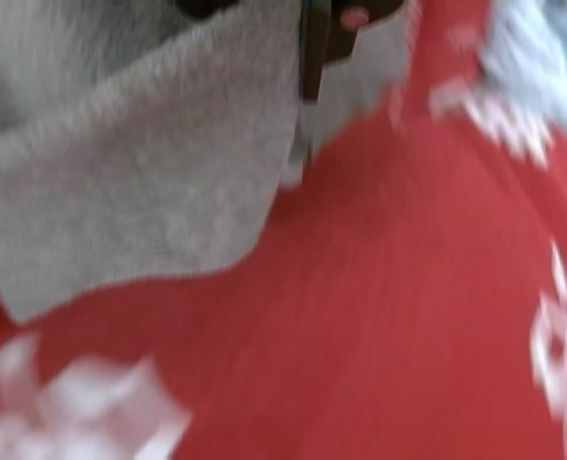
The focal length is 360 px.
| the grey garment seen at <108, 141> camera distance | 9.6 cm |
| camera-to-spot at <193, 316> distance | 20.3 cm |
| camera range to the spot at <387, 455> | 16.5 cm |
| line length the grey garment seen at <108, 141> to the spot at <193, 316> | 13.1 cm |
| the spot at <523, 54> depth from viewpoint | 62.3 cm |
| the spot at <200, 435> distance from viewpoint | 15.5 cm |
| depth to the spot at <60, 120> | 8.4 cm |
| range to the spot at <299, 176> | 33.4 cm |
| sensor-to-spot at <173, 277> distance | 22.0 cm |
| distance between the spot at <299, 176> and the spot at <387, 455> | 24.8 cm |
